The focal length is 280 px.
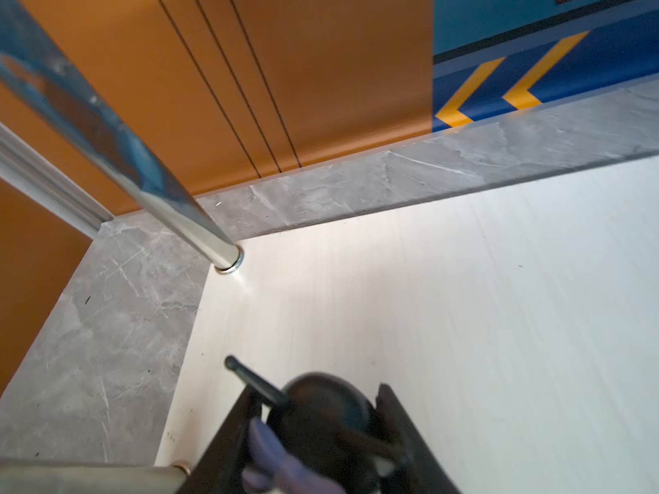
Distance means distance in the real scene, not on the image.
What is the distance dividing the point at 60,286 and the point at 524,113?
73.8 cm

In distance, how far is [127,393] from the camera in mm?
286

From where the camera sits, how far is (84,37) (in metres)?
0.300

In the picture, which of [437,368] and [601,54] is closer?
[437,368]

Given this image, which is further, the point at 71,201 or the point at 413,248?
the point at 71,201

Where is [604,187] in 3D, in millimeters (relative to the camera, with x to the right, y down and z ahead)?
(188, -38, 196)

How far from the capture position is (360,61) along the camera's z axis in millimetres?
333

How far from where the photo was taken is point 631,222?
0.179 meters

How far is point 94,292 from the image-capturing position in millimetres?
391

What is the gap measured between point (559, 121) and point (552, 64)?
76 mm

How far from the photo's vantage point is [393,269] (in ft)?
0.676

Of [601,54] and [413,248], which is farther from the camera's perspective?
[601,54]

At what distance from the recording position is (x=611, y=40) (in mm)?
327

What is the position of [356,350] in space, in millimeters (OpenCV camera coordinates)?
(17, 63, 181)

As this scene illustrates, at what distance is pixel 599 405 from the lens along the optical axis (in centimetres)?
13.8

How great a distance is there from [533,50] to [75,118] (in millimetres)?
447

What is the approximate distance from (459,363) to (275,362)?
11.7cm

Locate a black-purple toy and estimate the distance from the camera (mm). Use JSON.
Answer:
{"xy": [328, 412], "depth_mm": 73}
